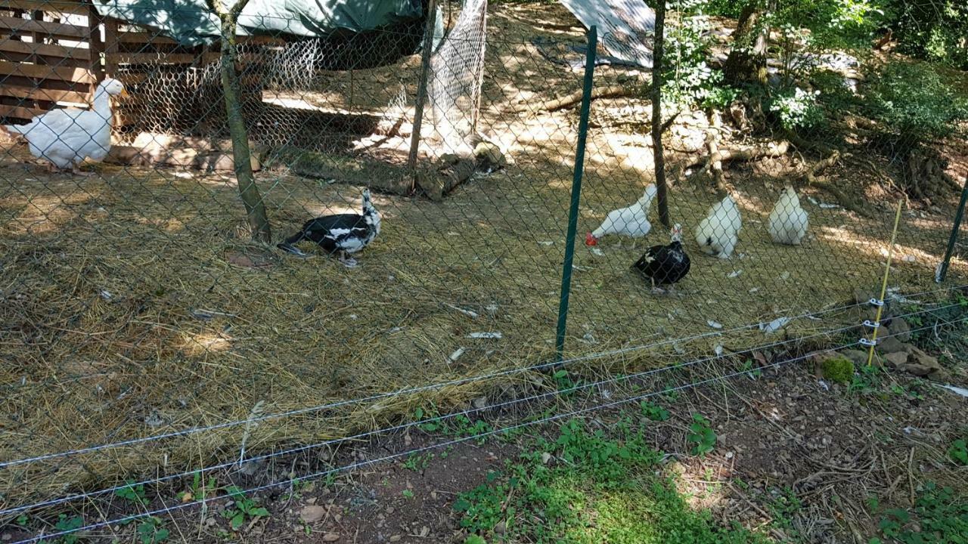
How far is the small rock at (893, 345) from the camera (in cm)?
455.5
